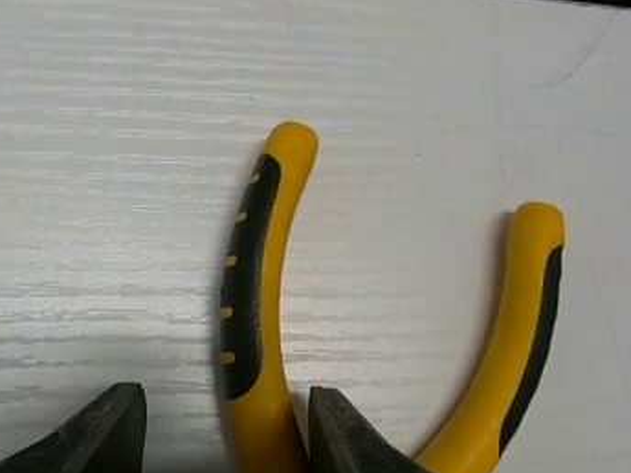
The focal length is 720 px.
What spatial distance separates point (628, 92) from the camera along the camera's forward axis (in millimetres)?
192

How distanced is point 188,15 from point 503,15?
0.077 meters

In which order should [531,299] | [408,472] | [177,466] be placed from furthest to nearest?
[531,299]
[177,466]
[408,472]

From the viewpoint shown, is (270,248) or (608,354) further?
(608,354)

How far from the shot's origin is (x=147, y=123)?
0.157 m

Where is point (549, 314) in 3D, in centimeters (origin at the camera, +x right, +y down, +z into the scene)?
(5.2, 1.8, 16.4)

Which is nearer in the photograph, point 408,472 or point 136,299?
point 408,472

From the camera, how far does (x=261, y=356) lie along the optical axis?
141 mm

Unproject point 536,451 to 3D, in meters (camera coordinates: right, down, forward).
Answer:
(0.051, 0.049, 0.165)

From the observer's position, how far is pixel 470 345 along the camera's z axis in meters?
0.166

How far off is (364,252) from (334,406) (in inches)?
1.83

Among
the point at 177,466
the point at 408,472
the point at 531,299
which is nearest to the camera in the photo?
the point at 408,472

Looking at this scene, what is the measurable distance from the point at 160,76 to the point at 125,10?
17 mm

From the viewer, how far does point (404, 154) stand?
0.172 metres

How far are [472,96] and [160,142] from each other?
0.075m

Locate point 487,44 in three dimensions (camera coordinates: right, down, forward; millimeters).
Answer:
(41, -45, 183)

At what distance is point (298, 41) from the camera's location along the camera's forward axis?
0.170 meters

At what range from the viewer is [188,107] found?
0.525 feet

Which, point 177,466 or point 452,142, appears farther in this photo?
point 452,142

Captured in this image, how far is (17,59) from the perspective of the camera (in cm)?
15.2

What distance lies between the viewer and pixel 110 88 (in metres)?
0.156

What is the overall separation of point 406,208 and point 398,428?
0.163 feet

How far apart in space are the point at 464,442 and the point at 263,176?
70 millimetres
